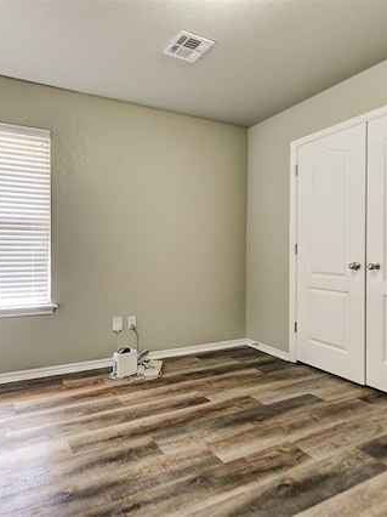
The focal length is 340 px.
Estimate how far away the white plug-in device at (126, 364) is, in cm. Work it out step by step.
Opposite edges: (124, 346), (124, 378)
Actual size ≈ 27.1 cm
Size in the image = 378 - 346 = 32 px
Distance from the camera = focal length × actual size / size in the image = 340 × 27.1 / 32 = 287.9 cm
